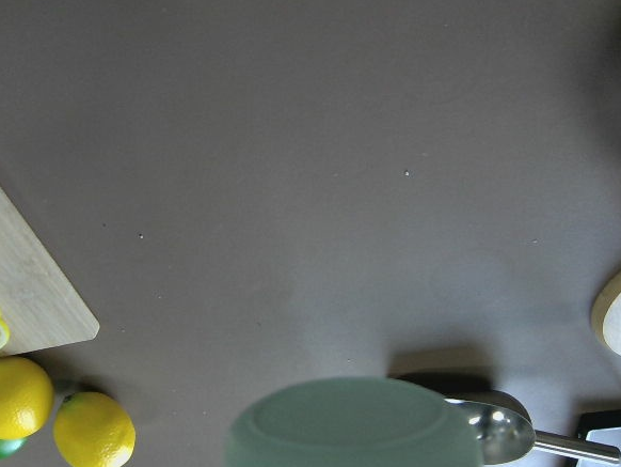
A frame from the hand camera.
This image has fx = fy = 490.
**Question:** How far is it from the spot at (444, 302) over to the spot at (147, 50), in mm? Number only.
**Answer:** 304

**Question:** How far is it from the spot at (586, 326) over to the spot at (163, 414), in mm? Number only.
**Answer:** 425

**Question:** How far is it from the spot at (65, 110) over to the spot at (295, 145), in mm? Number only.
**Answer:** 148

